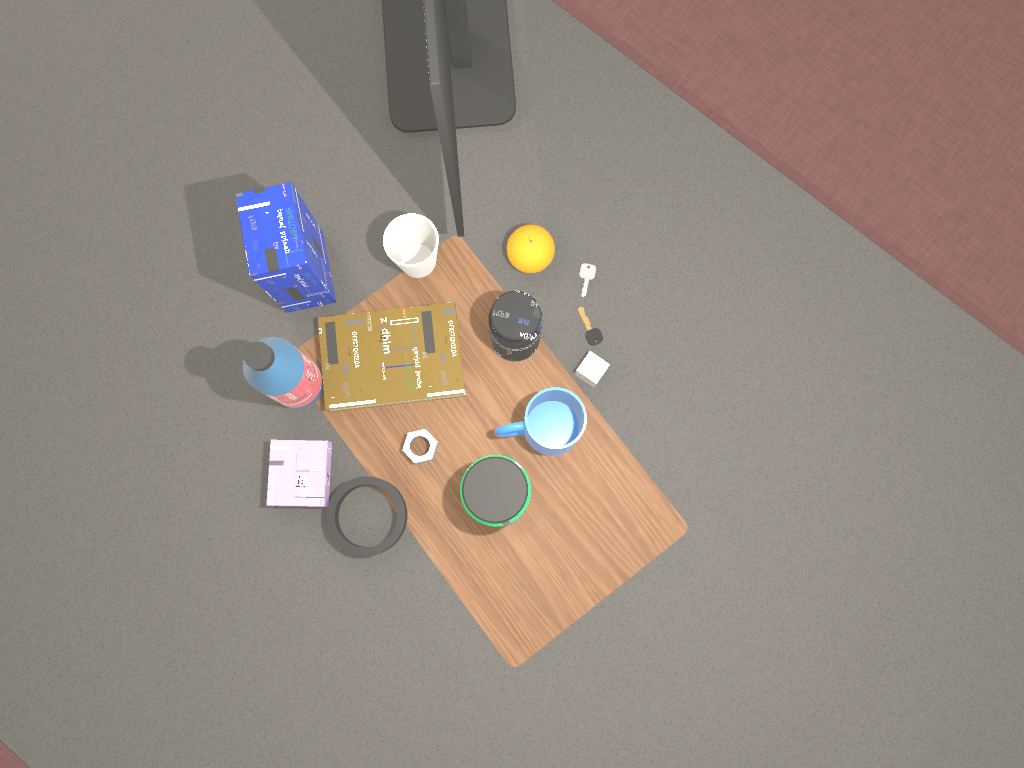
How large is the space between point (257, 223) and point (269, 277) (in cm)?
6.1

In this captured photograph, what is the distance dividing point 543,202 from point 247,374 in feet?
1.462

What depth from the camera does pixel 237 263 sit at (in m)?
1.143

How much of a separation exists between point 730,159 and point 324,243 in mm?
549

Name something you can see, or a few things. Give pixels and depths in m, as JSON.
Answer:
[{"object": "bottle", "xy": [282, 372], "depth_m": 0.968}, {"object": "box", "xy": [285, 247], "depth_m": 0.971}]

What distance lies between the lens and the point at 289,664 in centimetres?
105.9

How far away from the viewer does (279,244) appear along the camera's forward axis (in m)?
0.972

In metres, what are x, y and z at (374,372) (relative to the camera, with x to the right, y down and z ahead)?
(-0.172, -0.014, 1.096)

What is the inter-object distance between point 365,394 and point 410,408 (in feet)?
0.197

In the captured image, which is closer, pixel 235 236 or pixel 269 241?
pixel 269 241

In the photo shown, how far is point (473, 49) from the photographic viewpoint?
1182 millimetres

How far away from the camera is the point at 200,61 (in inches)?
46.84

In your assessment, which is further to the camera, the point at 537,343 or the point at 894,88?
the point at 894,88

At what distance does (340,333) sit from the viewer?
110.4 centimetres

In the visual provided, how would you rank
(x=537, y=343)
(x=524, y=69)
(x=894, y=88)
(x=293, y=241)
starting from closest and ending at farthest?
(x=293, y=241) → (x=537, y=343) → (x=524, y=69) → (x=894, y=88)

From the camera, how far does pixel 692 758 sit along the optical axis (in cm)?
104.1

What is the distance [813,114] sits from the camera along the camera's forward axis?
82.48 inches

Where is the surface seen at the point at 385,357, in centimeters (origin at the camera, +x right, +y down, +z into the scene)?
(-15.9, -3.3, 109.9)
